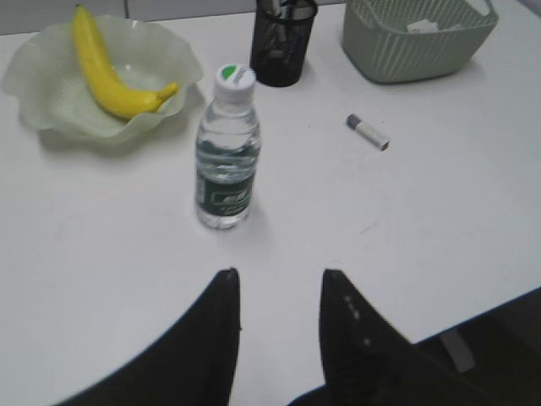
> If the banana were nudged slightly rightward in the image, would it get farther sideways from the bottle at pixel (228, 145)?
No
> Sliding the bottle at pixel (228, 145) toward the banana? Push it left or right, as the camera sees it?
Left
